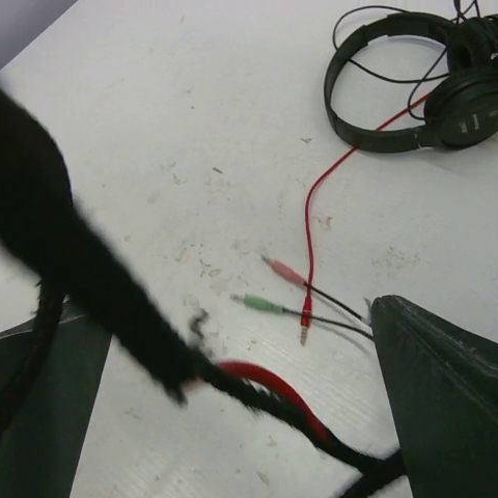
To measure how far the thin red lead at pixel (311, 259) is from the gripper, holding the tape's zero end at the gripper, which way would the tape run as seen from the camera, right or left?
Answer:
Right
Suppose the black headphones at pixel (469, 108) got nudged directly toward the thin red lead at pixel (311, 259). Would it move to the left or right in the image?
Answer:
Left
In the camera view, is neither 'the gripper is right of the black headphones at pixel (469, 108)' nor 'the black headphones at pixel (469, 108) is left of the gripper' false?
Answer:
No
